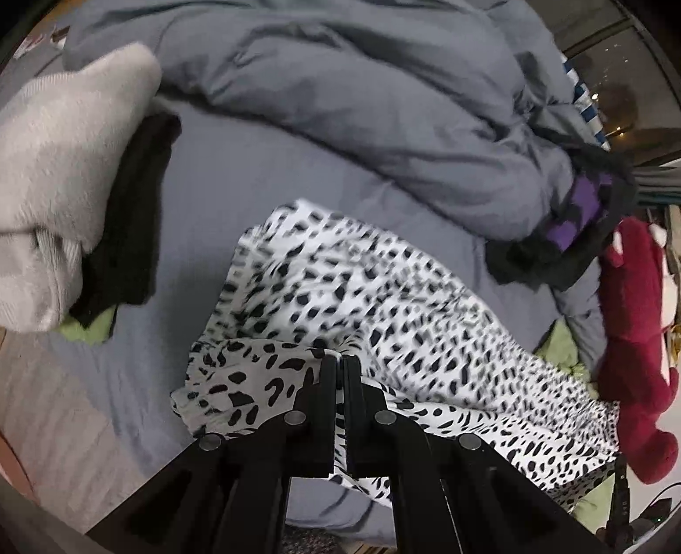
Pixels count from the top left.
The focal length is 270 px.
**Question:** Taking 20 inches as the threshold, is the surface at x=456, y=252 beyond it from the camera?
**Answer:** no

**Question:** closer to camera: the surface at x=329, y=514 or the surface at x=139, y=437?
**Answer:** the surface at x=139, y=437

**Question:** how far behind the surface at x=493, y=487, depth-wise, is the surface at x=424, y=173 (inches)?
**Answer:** about 9.2 inches

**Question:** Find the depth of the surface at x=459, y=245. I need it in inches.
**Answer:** about 12.9 inches

